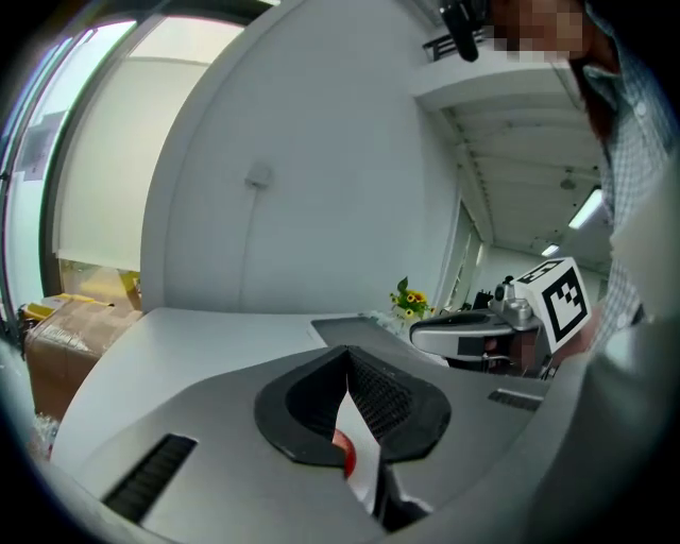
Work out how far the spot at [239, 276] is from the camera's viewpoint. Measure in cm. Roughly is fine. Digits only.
55
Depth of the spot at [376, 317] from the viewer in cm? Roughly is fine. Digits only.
62
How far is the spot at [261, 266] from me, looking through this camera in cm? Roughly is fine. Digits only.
59
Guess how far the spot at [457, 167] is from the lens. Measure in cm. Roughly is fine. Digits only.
151
